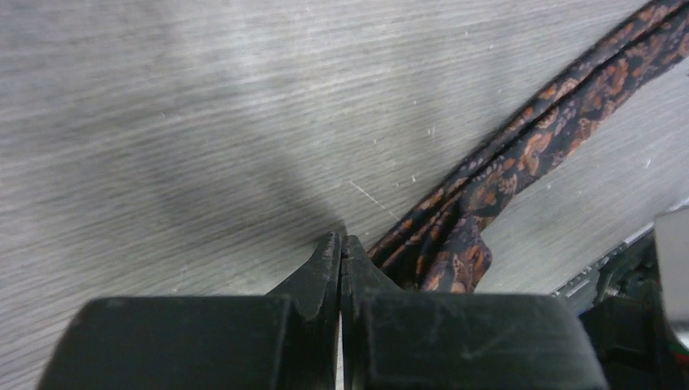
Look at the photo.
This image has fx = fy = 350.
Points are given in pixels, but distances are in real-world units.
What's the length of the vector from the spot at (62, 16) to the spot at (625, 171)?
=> 37 centimetres.
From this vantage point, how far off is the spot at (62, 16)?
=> 8 centimetres.
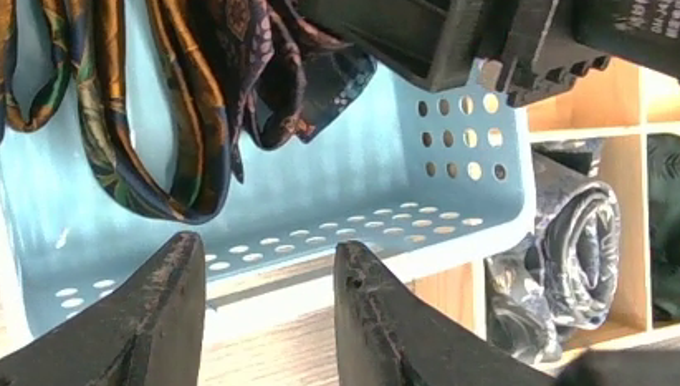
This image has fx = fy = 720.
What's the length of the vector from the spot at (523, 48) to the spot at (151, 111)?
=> 16 centimetres.
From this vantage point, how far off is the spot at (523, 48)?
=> 20 centimetres.
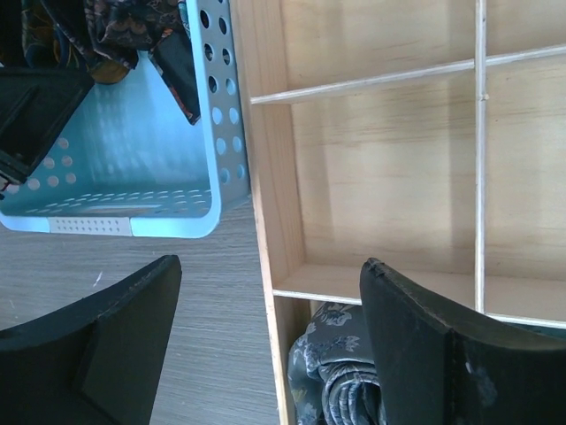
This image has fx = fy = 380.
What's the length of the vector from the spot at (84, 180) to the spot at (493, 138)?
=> 31 centimetres.
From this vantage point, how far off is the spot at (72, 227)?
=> 24 centimetres.
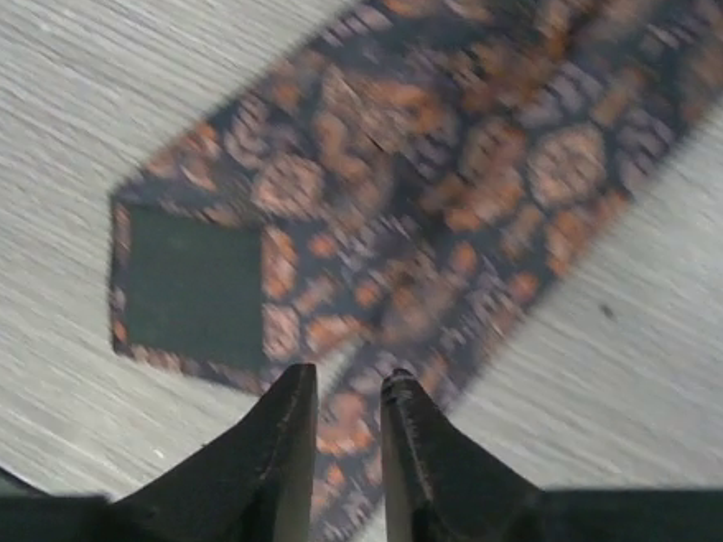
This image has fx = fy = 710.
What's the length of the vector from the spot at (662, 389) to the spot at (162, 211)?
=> 15 centimetres.
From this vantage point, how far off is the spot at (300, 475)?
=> 11 centimetres.
